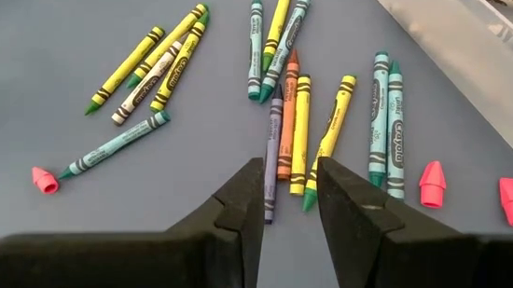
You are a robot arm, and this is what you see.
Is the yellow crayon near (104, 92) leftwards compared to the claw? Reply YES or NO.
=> YES
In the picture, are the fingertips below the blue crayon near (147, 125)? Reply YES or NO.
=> YES
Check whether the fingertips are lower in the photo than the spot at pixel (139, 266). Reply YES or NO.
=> NO
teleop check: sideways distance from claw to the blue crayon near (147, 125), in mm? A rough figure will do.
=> 93 mm left
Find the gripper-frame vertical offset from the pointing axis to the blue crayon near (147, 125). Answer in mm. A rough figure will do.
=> 22 mm down
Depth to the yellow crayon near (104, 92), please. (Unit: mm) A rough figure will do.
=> about 237 mm
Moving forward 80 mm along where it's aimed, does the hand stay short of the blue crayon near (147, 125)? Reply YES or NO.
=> YES
